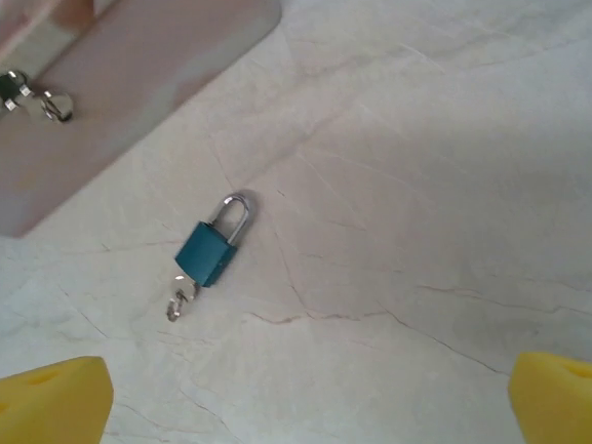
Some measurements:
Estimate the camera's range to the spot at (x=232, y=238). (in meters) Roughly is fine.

0.20

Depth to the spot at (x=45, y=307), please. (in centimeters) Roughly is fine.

25

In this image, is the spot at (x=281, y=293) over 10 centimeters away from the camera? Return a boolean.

True

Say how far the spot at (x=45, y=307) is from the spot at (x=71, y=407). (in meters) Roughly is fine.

0.21

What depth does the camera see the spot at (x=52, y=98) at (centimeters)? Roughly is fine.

20

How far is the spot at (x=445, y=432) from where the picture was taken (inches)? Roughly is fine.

6

